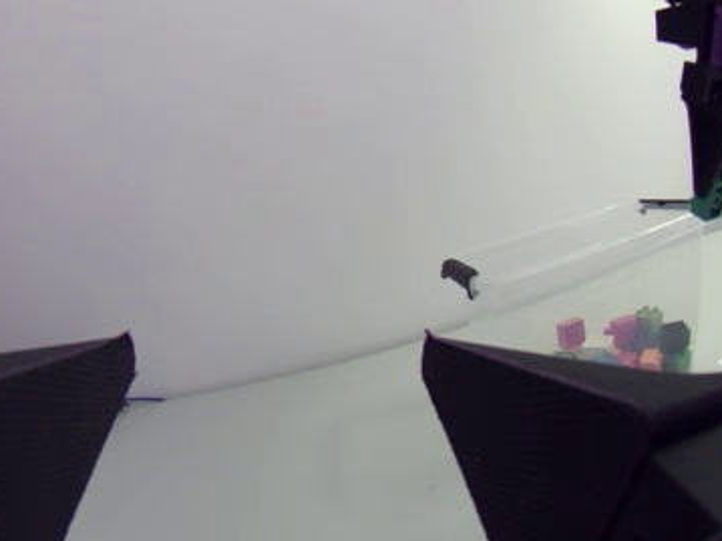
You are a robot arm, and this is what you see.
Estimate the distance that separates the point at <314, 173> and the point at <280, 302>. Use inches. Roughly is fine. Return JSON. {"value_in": 9}
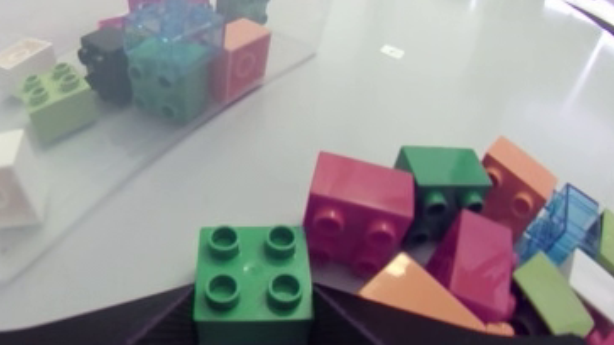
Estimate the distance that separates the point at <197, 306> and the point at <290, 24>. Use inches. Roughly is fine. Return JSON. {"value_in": 6}
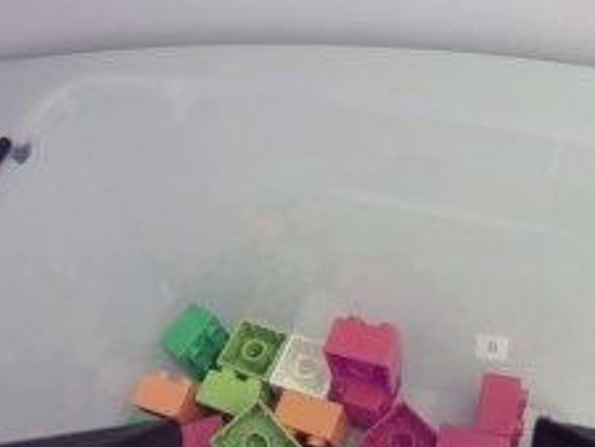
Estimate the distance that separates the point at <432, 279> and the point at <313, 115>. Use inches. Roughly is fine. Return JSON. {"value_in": 4}
